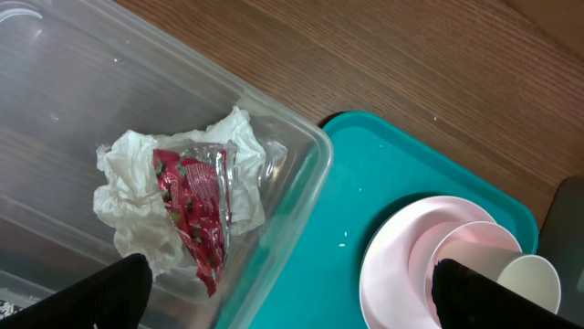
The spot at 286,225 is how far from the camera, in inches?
Somewhere near 11.7 inches.

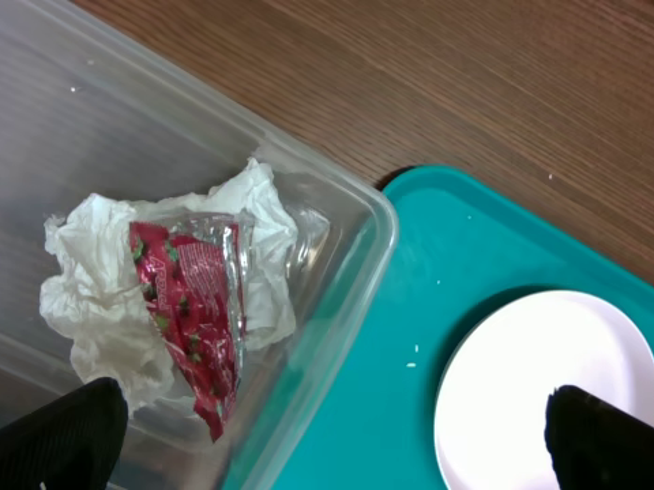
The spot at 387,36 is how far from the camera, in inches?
Somewhere near 12.3 inches.

